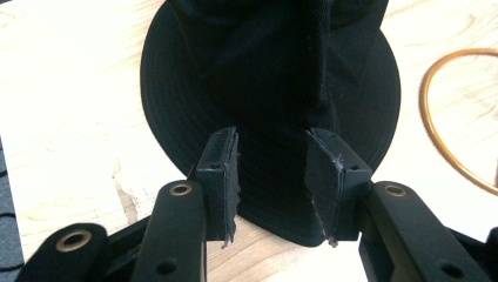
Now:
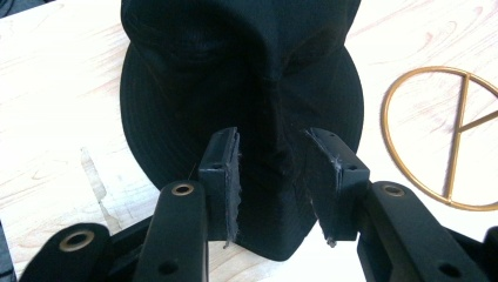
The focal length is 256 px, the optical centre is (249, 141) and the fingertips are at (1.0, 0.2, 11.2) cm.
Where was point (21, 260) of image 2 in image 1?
[29, 233]
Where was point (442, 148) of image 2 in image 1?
[491, 135]
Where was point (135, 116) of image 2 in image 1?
[155, 87]
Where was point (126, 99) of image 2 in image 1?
[147, 66]
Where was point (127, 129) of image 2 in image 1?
[146, 103]
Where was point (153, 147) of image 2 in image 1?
[172, 121]
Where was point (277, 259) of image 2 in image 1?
[307, 244]
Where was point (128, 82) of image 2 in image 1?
[152, 44]
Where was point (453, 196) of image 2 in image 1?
out of view
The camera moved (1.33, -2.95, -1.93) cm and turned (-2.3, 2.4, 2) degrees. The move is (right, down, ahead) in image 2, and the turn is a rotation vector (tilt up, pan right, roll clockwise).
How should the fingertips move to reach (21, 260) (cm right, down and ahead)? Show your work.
Match in image 1: (29, 233)
Lens distortion: small
Without the rotation = (29, 233) rotated by (2.3, -2.4, -2) degrees = (16, 233)
Shift in y = 233 - 260 = -27 px
Pixels from centre = 233 - 141 = 92 px
Depth = (focal length * move down - pixels from centre * move ahead) / shift = (256 * (-2.95) - 92 * (-1.93)) / (-27) = (-755.2 - (-177.56)) / (-27) = -577.64 / (-27) = 21.4 cm
Right of the camera ~ -19.2 cm
Down from the camera ~ 10.0 cm
Offset = (right, down, depth) - fingertips = (-19.2, 10.0, 21.4) - (1.0, 0.2, 11.2) = (-20.2, 9.8, 10.2) cm
If I closed now, would that point be between the fingertips? no
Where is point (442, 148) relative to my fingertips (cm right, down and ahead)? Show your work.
Match in image 1: (491, 135)
Lens distortion: small
Without the rotation = (491, 135) rotated by (2.3, -2.4, -2) degrees = (471, 117)
Shift in y = 117 - 148 = -31 px
Pixels from centre = 117 - 141 = -24 px
Depth = (focal length * move down - pixels from centre * move ahead) / shift = (256 * (-2.95) - (-24) * (-1.93)) / (-31) = (-755.2 - 46.32) / (-31) = -801.52 / (-31) = 25.9 cm
Right of the camera ~ 19.8 cm
Down from the camera ~ 0.8 cm
Offset = (right, down, depth) - fingertips = (19.8, 0.8, 25.9) - (1.0, 0.2, 11.2) = (18.8, 0.6, 14.7) cm
If I closed now, would that point be between the fingertips? no
